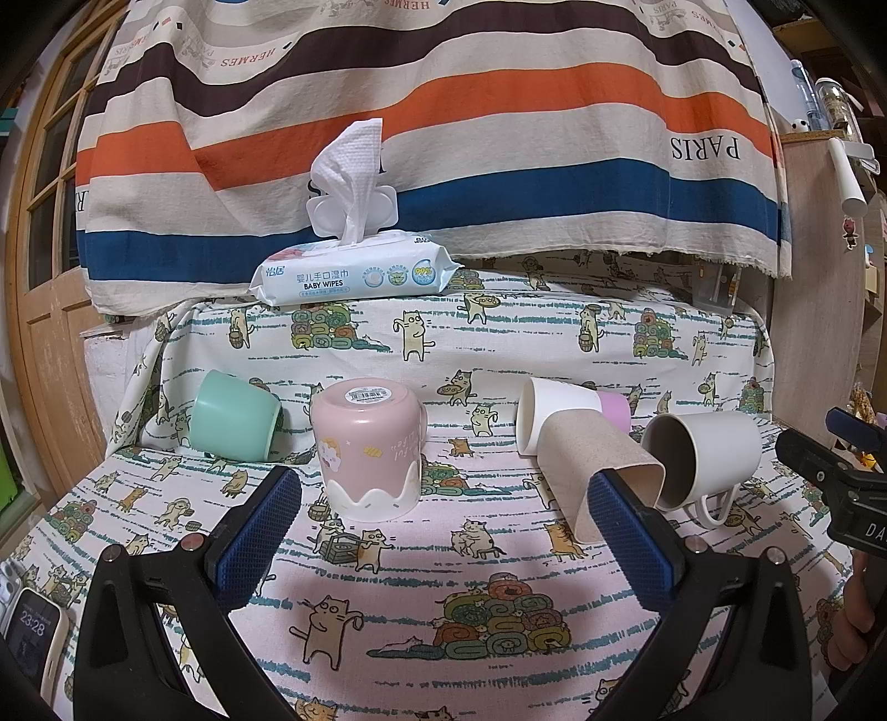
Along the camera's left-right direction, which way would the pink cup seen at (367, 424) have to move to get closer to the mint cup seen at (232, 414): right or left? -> Left
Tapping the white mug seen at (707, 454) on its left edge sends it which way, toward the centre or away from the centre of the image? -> Away from the centre
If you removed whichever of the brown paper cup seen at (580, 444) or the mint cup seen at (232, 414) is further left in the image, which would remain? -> The brown paper cup
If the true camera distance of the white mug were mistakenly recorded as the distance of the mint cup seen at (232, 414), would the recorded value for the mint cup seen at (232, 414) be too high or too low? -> Too low
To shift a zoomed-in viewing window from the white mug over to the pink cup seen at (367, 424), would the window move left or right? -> Left
